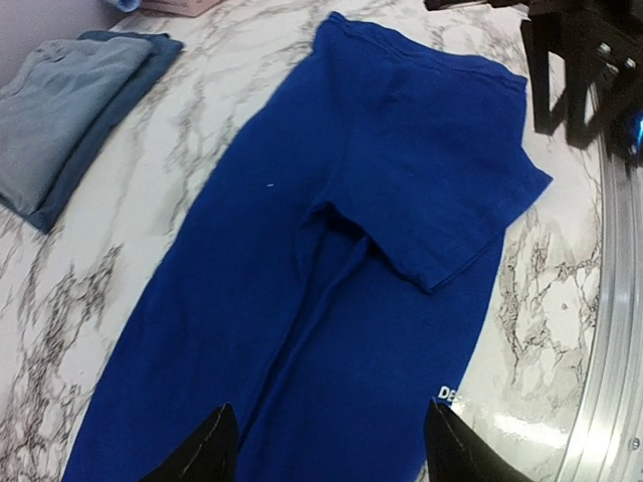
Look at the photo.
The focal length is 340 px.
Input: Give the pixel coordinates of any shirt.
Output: 332,251
